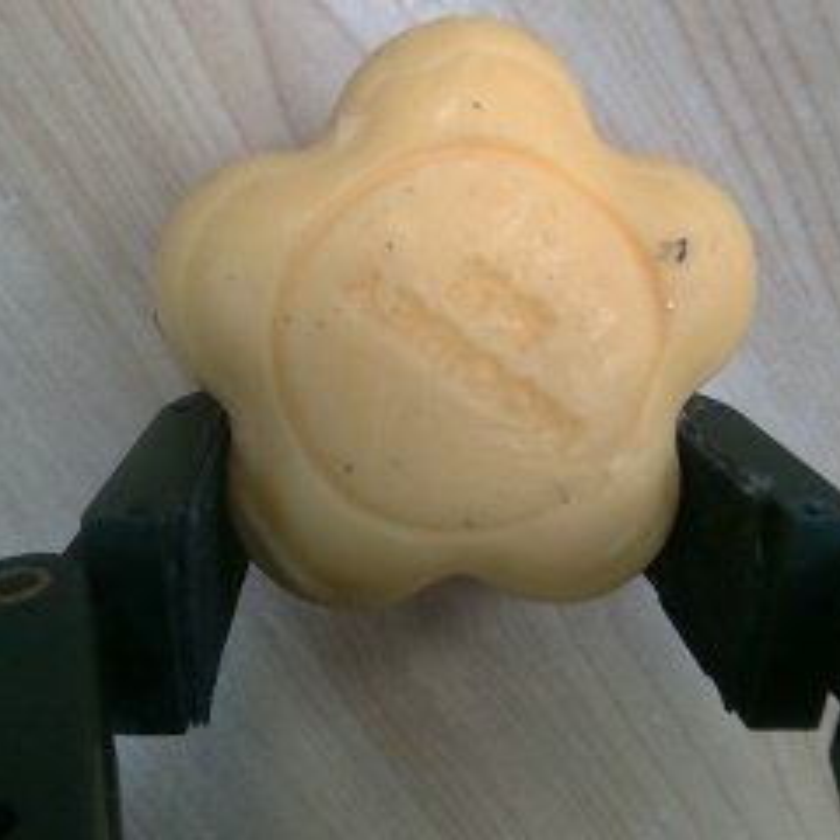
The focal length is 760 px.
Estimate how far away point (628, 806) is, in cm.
12.2
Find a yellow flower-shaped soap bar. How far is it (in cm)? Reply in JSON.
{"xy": [453, 285], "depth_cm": 6.8}
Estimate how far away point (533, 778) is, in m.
0.120
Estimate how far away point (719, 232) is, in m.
0.075
